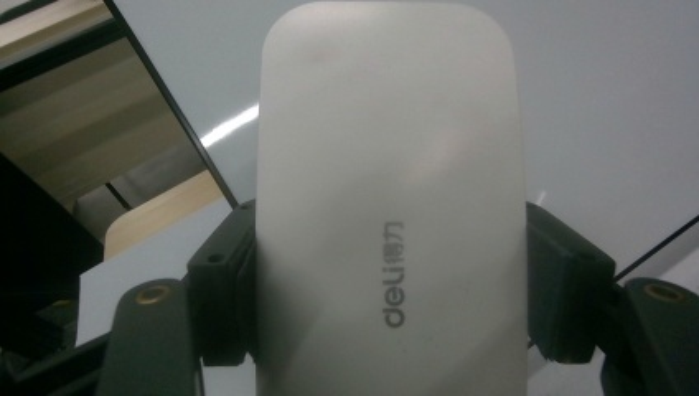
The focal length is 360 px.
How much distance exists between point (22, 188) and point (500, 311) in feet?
4.35

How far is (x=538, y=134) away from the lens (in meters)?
0.18

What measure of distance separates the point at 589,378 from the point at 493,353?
0.15m

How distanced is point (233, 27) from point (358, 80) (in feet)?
0.32

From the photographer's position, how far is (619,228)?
0.19 meters

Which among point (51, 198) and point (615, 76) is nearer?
point (615, 76)

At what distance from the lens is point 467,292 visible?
0.271 ft

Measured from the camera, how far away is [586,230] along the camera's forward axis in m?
0.19

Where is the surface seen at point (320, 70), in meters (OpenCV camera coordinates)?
(-0.007, -0.031, 0.086)

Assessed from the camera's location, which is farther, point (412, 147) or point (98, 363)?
point (412, 147)

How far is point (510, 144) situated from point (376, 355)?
0.194 feet

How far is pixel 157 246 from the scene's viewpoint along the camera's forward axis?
0.35 meters

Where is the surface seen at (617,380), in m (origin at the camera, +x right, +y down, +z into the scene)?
(0.048, 0.033, 0.064)

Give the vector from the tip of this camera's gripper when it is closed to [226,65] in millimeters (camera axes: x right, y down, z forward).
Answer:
(-62, -64, 39)

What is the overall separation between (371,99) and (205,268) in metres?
0.05

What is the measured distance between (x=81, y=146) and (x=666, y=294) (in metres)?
1.58

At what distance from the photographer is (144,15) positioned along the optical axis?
0.15 meters

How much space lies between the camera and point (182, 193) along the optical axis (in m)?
0.43

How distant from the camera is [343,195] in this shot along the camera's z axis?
83mm

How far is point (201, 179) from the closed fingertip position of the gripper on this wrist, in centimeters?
37.9

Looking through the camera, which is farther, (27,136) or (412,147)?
(27,136)

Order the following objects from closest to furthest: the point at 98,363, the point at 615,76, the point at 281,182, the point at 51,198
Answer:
the point at 98,363 < the point at 281,182 < the point at 615,76 < the point at 51,198

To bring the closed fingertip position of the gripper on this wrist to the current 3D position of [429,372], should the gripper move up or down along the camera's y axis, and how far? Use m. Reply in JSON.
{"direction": "down", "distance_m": 0.032}

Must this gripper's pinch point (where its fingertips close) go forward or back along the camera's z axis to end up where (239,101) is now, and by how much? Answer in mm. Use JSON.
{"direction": "forward", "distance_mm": 40}

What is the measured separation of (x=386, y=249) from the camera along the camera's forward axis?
0.270ft

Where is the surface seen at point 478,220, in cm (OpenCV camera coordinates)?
(3.0, 0.5, 8.4)

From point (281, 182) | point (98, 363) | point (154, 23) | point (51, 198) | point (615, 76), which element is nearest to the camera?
point (98, 363)
